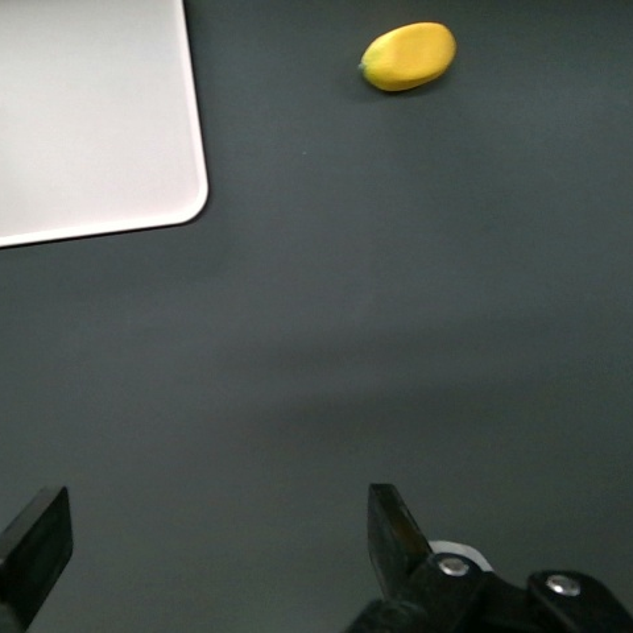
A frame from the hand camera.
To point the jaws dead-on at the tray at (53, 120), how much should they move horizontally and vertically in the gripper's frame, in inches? To line the gripper up with the tray at (53, 120) in its own frame, it should move 6.9 in to the left and 7.4 in up.
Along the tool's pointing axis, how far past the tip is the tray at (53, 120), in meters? About 0.355 m.
